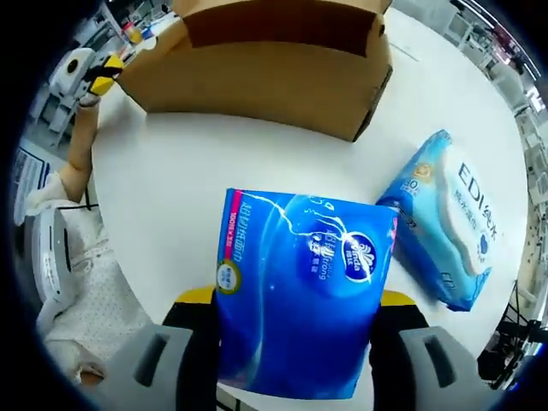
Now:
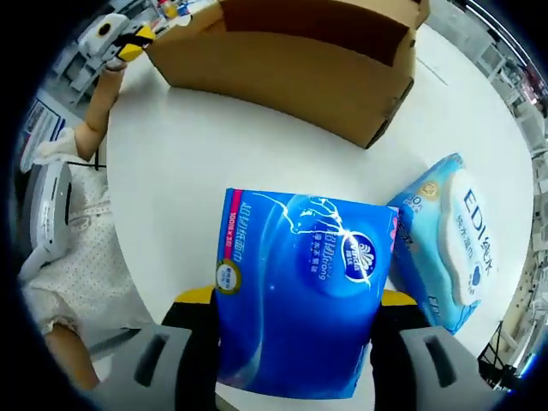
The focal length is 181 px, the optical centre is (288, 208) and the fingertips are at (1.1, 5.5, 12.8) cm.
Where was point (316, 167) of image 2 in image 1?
[306, 168]
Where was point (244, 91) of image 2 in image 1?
[218, 104]
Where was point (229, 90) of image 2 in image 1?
[203, 106]
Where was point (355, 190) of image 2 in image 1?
[348, 185]
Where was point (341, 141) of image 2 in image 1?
[326, 138]
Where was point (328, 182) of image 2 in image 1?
[319, 181]
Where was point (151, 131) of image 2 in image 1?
[135, 159]
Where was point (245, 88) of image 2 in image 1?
[220, 101]
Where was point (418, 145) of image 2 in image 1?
[403, 128]
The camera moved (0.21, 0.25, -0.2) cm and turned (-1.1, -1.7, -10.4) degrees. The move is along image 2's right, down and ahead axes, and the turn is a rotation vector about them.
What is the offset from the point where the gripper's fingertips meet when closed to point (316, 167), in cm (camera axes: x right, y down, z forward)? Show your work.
Match in image 1: (306, 168)
Lens distortion: small
With the camera's turn undone = (306, 168) rotated by (1.1, 1.7, 10.4) degrees = (319, 169)
Parallax in x = 319 - 316 = 3 px, too small to triangulate
Depth ≈ 14.8 cm
Right of the camera = (x - centre x) * depth / focal length = (316 - 288) * 14.8 / 181 = 2.3 cm
Down from the camera = (y - centre y) * depth / focal length = (167 - 208) * 14.8 / 181 = -3.4 cm
Offset = (right, down, depth) - fingertips = (2.3, -3.4, 14.8) - (1.1, 5.5, 12.8) = (1.2, -8.9, 2.0) cm
Between the fingers? no
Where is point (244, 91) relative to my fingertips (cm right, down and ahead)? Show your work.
Match in image 1: (218, 104)
Lens distortion: too large to triangulate
Depth ≈ 14.9 cm
Right of the camera ≈ -4.4 cm
Down from the camera ≈ -11.8 cm
Offset = (right, down, depth) - fingertips = (-4.4, -11.8, 14.9) - (1.1, 5.5, 12.8) = (-5.5, -17.3, 2.1) cm
Between the fingers? no
